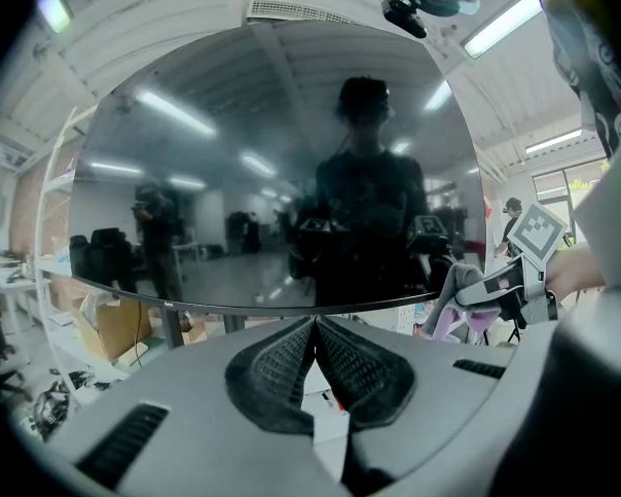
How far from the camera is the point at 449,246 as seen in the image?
0.223 metres

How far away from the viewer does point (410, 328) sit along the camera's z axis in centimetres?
60.3

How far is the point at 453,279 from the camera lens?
0.652ft

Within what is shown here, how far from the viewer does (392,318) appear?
598 millimetres
